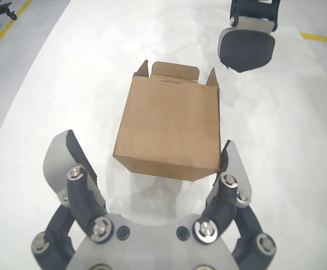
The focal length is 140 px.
Operator: I'm trying to figure out if the white table near <64, 66> or the carton near <169, 124> is closer to the camera. Which?
Robot: the carton
Operator: In the actual world, the white table near <64, 66> is how far from the carton near <169, 124>, in meters?
Robot: 0.254 meters
Operator: Tell me if the point at <283, 123> is beyond 0.09 meters from the camera. Write 1 for yes and 0 for no.
Robot: 1
Operator: Farther one, the point at <197, 177> or the point at <222, 95>?
Robot: the point at <222, 95>
Operator: Can you tell how far the point at <81, 7> is from the camera, in meters?
Robot: 0.323 meters
